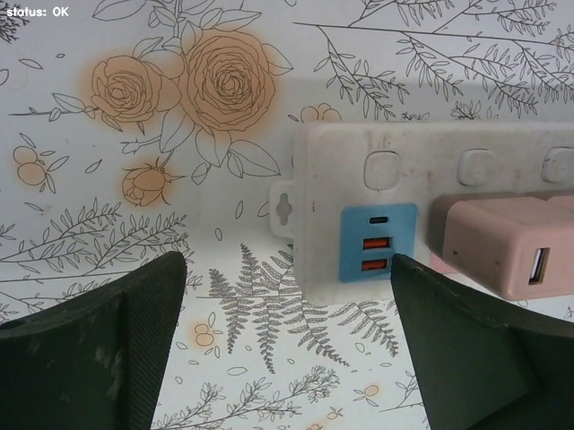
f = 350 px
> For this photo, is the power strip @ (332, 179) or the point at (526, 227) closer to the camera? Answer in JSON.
{"result": "point at (526, 227)"}
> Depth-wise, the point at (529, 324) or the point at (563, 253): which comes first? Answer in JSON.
{"result": "point at (529, 324)"}
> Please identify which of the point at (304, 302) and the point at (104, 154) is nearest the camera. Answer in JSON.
{"result": "point at (104, 154)"}
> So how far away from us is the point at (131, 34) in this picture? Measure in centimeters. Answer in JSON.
{"result_cm": 13.8}
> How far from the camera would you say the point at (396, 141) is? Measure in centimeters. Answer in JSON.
{"result_cm": 13.7}
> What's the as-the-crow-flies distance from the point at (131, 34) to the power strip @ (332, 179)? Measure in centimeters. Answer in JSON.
{"result_cm": 9.8}
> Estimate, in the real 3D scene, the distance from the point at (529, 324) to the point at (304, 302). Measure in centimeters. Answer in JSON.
{"result_cm": 12.2}
